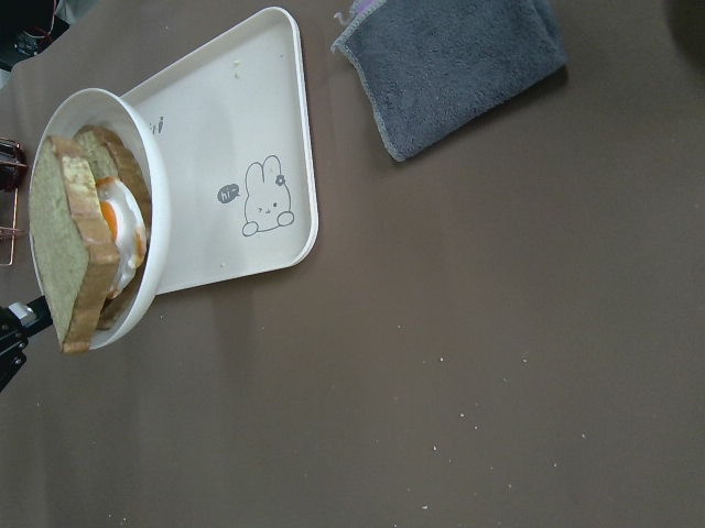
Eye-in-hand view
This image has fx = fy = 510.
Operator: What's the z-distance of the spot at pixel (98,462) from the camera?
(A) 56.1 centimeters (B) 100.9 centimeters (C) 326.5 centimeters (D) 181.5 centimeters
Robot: (A)
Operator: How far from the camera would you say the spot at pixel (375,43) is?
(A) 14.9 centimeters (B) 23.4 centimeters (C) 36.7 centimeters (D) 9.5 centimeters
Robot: (C)
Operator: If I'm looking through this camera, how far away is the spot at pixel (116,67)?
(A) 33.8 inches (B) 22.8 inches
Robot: (B)
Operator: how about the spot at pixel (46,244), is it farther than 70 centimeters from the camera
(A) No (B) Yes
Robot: (A)
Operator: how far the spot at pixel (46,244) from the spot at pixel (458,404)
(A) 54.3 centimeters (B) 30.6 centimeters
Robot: (B)
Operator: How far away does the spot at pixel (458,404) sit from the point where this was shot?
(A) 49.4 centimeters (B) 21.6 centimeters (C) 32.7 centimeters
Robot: (C)
